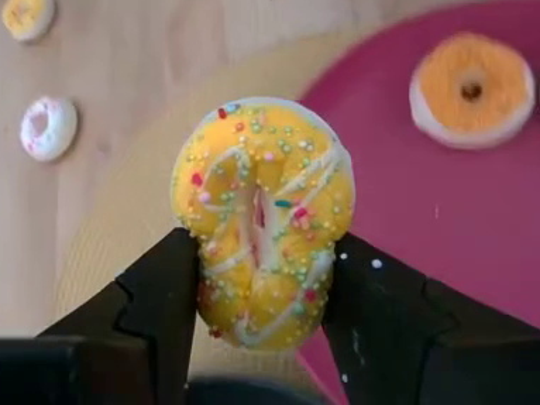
<question>Width of the yellow donut at pixel (262, 194) please. Use a full sentence.</question>
<answer>From the image, the width of the yellow donut at pixel (262, 194) is estimated at 0.033 m.</answer>
<question>What size is the yellow donut at pixel (262, 194) along its longest edge? Use a full sentence.</question>
<answer>The object referred to as the yellow donut at pixel (262, 194) is roughly 0.048 m long.</answer>
<question>Say which is nearer to the lens: the yellow donut at pixel (262, 194) or the orange donut at pixel (473, 81). Use a full sentence.</question>
<answer>Depth-wise, of the yellow donut at pixel (262, 194) and the orange donut at pixel (473, 81), the nearer is the yellow donut.</answer>
<question>Please report the distance between the lens and the red plate. Use a full sentence.</question>
<answer>Seen from the camera, the red plate lies at a depth of 0.192 m.</answer>
